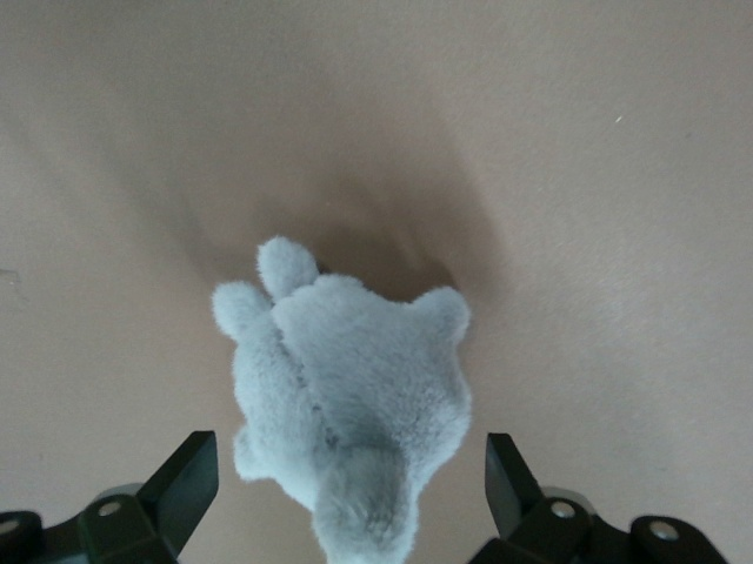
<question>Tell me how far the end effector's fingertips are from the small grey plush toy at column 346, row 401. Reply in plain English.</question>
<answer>Straight-line range from the fingertips to the small grey plush toy at column 346, row 401: 3.7 cm.</answer>
